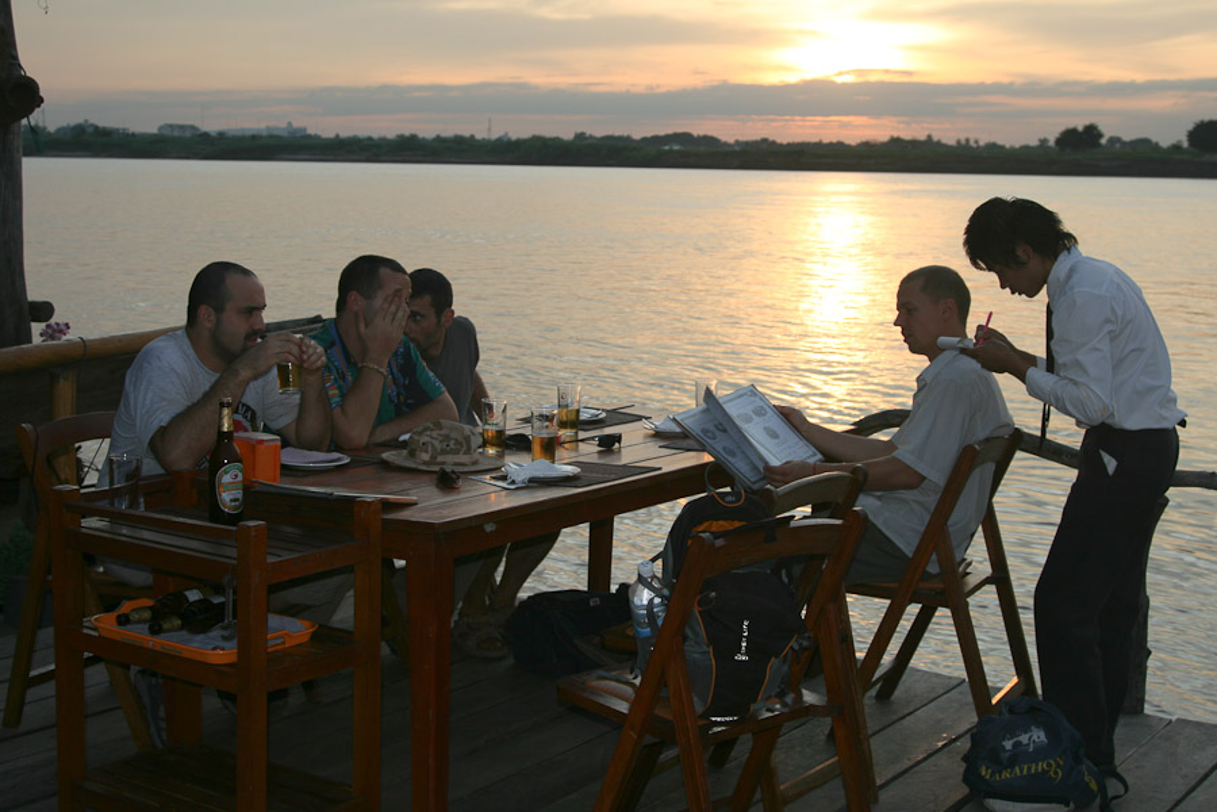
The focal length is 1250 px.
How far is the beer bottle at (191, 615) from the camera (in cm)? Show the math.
Edges: (149, 632), (225, 606)
Real span ≈ 16.9 cm
Span in the image = √((225 - 149)² + (632 - 606)²) = 80 px
Distance from the camera = focal length × real span / span in the image = 1250 × 16.9 / 80 = 264.1 cm
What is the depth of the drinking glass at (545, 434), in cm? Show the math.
Edges: (544, 406), (542, 460)
Real span ≈ 14.9 cm
Span in the image = √((544 - 542)² + (460 - 406)²) = 54 px
Distance from the camera = focal length × real span / span in the image = 1250 × 14.9 / 54 = 344.9 cm
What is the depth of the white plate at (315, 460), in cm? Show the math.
Edges: (280, 454), (349, 462)
Real span ≈ 18.6 cm
Span in the image = √((349 - 280)² + (462 - 454)²) = 69 px
Distance from the camera = focal length × real span / span in the image = 1250 × 18.6 / 69 = 337.0 cm
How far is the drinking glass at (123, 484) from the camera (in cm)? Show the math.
Edges: (124, 452), (125, 509)
Real span ≈ 13.1 cm
Span in the image = √((125 - 124)² + (509 - 452)²) = 57 px
Distance from the camera = focal length × real span / span in the image = 1250 × 13.1 / 57 = 287.3 cm
